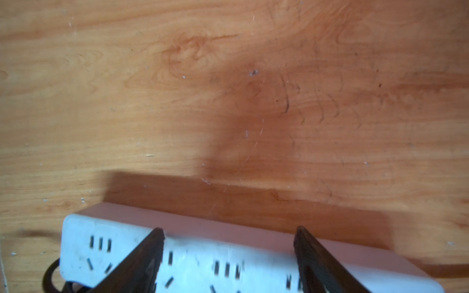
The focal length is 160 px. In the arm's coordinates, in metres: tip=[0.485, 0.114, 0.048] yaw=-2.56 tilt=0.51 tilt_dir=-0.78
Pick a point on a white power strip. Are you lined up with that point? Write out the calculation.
White power strip: at (220, 257)
Going straight down, the gripper lands at: (235, 215)
Gap right in the picture ≈ -0.006 m
Gap up in the picture ≈ -0.013 m
Picture right, in the arm's axes = (cos(yaw), sin(yaw)) = (cos(-2.56), sin(-2.56)) = (-0.836, -0.549)
Picture up, in the arm's axes = (-sin(yaw), cos(yaw)) = (0.549, -0.836)
Move = gap right × picture right + gap up × picture up = -0.006 × (-0.836, -0.549) + (-0.013) × (0.549, -0.836) = (-0.002, 0.014) m
Goal = tip + move = (0.485, 0.114) + (-0.002, 0.014) = (0.483, 0.128) m
Distance to move = √((-0.002)² + 0.014²) = 0.014 m
Lined up (within 0.02 m)? 0.014 < 0.02, so yes
